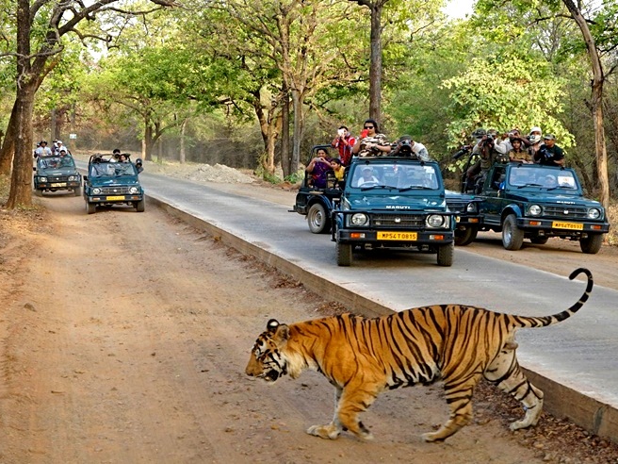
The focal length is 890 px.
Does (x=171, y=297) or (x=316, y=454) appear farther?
(x=171, y=297)

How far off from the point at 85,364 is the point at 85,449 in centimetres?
262

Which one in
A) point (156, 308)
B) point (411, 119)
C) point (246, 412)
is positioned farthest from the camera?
point (411, 119)

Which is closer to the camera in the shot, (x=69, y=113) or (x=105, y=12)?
(x=105, y=12)

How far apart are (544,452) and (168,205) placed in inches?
905

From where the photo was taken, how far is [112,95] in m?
71.6

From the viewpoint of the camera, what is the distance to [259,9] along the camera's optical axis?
36.4m

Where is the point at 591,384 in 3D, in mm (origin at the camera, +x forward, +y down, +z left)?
(6409, 1101, -2042)

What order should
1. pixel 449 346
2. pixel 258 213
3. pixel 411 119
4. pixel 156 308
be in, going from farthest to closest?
1. pixel 411 119
2. pixel 258 213
3. pixel 156 308
4. pixel 449 346

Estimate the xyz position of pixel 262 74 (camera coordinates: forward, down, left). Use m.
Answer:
(46.35, -8.20, 2.44)

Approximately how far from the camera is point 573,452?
567cm

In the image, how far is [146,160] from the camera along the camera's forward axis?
7562 centimetres

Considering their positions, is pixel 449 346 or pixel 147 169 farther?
pixel 147 169

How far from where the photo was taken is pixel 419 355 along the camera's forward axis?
598 cm

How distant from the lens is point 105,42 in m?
26.7

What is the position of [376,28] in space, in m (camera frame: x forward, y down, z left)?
(29.58, -6.78, -2.25)

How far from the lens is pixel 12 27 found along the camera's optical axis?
32.5 metres

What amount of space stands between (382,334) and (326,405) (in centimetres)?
152

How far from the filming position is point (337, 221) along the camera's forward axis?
13.8 m

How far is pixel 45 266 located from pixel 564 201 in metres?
9.63

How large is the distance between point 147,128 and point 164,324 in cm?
6591

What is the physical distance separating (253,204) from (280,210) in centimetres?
310

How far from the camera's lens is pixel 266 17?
128 ft
